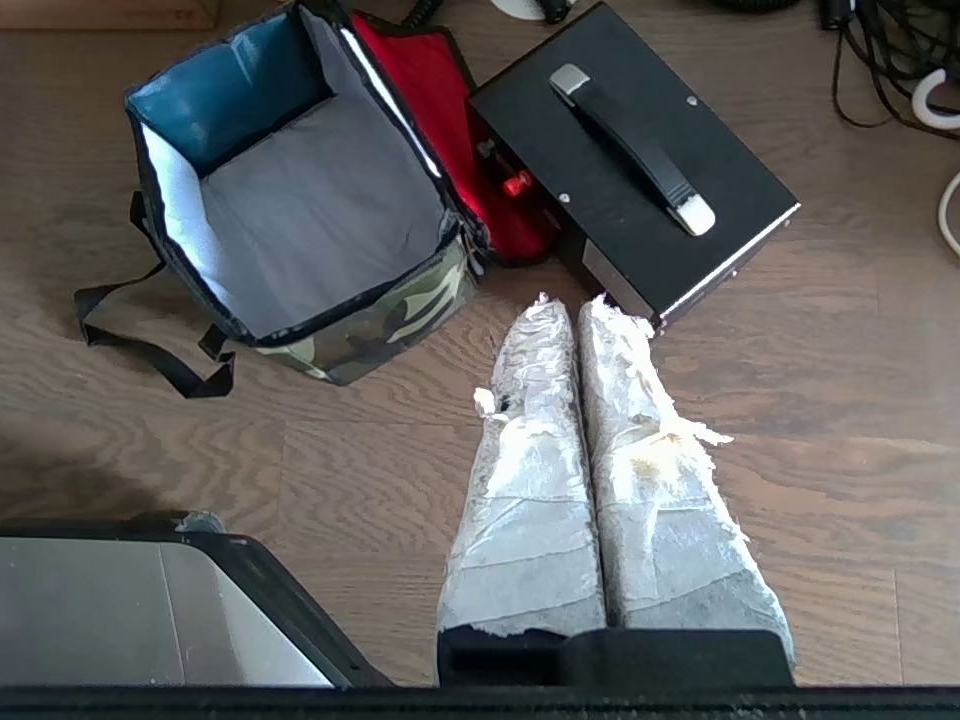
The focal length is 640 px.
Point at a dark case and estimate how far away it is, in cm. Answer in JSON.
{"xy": [619, 163], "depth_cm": 56.5}
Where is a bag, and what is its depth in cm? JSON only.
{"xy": [321, 213], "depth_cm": 71.4}
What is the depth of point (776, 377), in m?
0.668
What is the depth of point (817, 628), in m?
0.625
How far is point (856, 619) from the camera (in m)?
0.626
